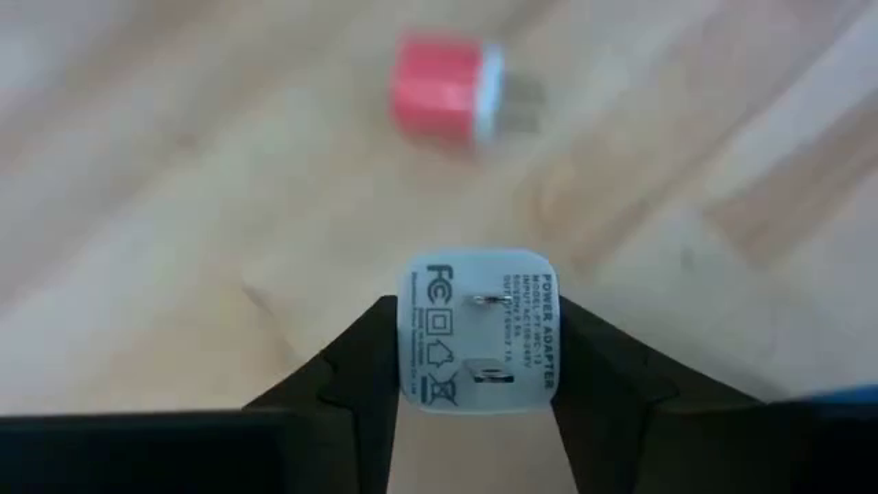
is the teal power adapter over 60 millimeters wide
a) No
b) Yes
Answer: a) No
